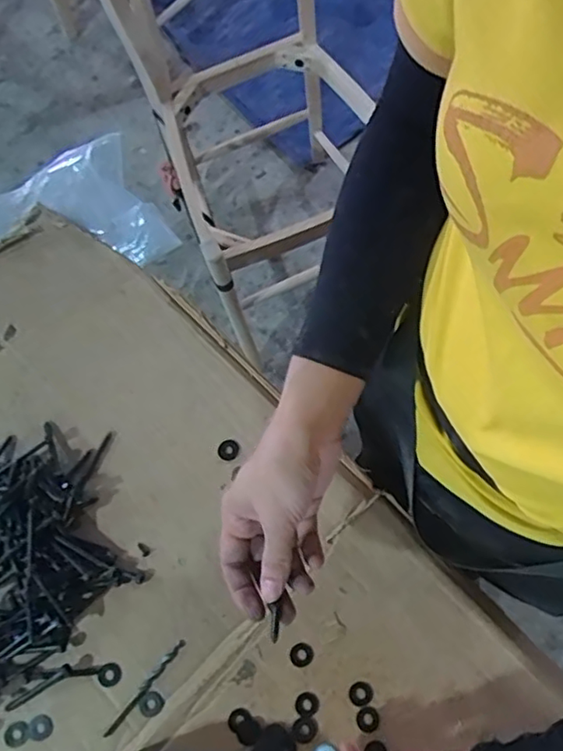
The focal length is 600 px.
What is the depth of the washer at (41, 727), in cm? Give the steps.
Edges: (41, 714), (41, 741)
True size: about 2.3 cm
Size in the image = 741 - 714 = 27 px
Depth = focal length * true size / size in the image = 600 * 2.3 / 27 = 51.1 cm
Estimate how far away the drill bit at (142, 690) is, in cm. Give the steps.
Edges: (183, 639), (106, 737)
True size: about 10.4 cm
Size in the image = sqrt((183 - 106)^2 + (737 - 639)^2) = 125 px
Depth = focal length * true size / size in the image = 600 * 10.4 / 125 = 49.9 cm
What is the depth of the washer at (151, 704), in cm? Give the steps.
Edges: (140, 713), (162, 695)
True size: about 2.3 cm
Size in the image = sqrt((162 - 140)^2 + (713 - 695)^2) = 28 px
Depth = focal length * true size / size in the image = 600 * 2.3 / 28 = 49.3 cm
